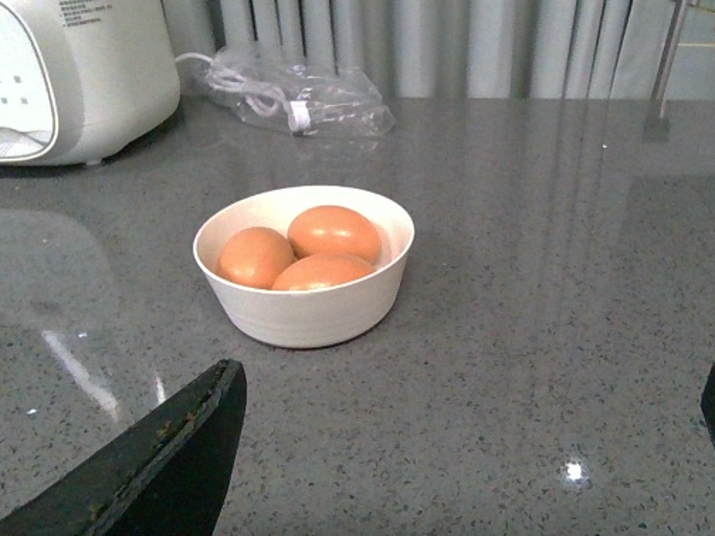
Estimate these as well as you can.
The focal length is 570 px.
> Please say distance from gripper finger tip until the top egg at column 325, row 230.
approx. 9.4 in
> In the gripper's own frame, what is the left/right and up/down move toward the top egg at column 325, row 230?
left 2.5 in / down 3.3 in
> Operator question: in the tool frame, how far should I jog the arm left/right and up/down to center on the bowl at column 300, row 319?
left 2.6 in / down 3.7 in
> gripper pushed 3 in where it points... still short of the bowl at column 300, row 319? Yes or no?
yes
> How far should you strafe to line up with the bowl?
left 2.6 in
